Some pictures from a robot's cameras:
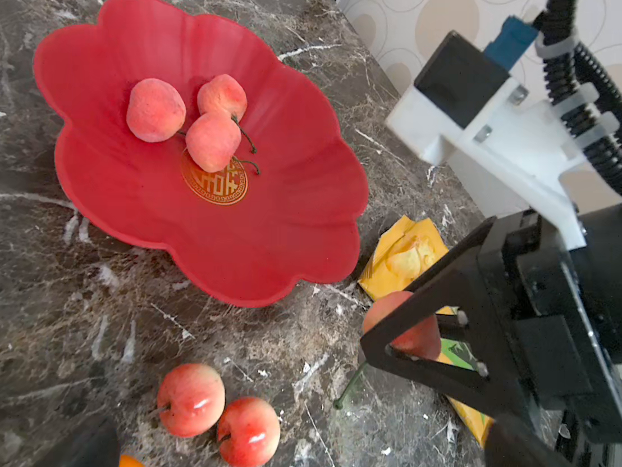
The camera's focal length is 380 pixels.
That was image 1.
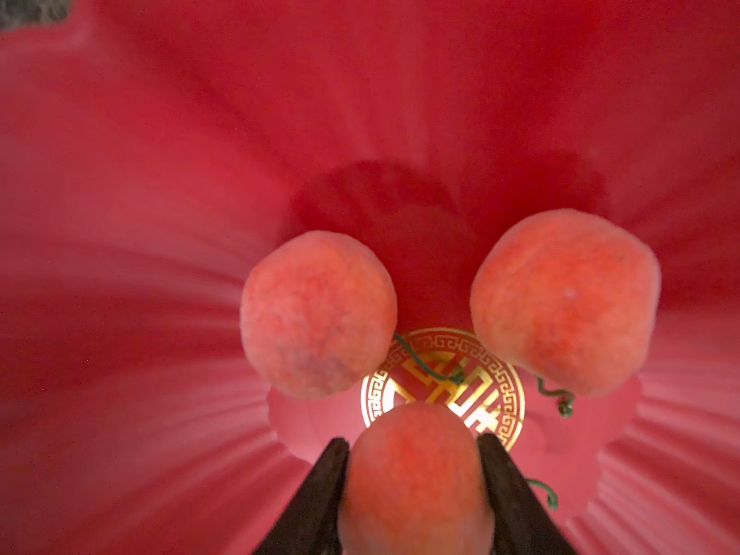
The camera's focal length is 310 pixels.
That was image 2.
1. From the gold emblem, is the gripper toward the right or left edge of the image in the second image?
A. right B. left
B
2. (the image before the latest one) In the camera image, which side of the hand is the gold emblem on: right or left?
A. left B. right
A
